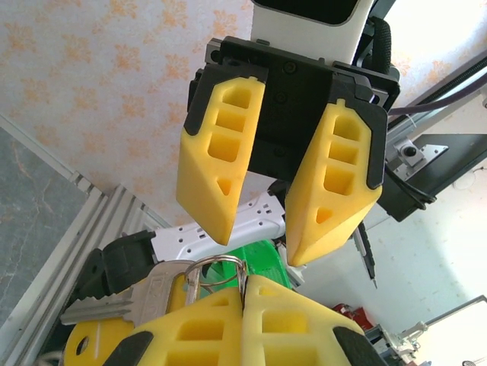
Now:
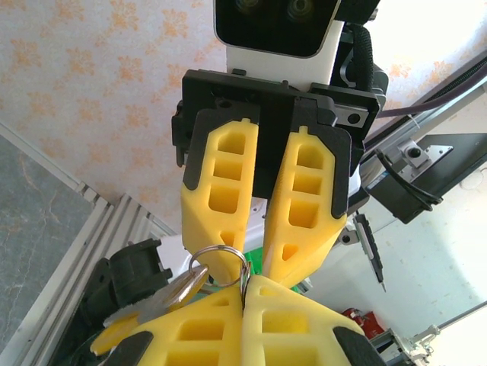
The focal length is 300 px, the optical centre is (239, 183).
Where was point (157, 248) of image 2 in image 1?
[152, 239]
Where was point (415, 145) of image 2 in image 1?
[411, 144]
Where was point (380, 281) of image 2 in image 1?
[372, 278]
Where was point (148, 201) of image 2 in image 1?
[142, 193]
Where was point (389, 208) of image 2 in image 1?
[383, 206]
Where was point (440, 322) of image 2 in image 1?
[427, 319]
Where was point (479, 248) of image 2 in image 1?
[468, 248]
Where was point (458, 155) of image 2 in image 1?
[453, 155]
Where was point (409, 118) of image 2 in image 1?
[406, 117]
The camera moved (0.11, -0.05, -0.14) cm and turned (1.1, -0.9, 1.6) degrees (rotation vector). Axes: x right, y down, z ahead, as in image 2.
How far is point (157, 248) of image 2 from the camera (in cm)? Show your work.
In image 1: (152, 239)
Lens distortion: small
Without the rotation = (152, 239) rotated by (-1.1, 0.9, -1.6) degrees = (158, 247)
Disparity in x = 158 - 157 = 1 px, too small to triangulate
Depth ≈ 40.3 cm
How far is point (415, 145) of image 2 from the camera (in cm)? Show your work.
In image 1: (411, 144)
Lens distortion: small
Without the rotation = (411, 144) rotated by (-1.1, 0.9, -1.6) degrees = (416, 145)
Disparity in x = 416 - 415 = 1 px, too small to triangulate
Depth ≈ 67.6 cm
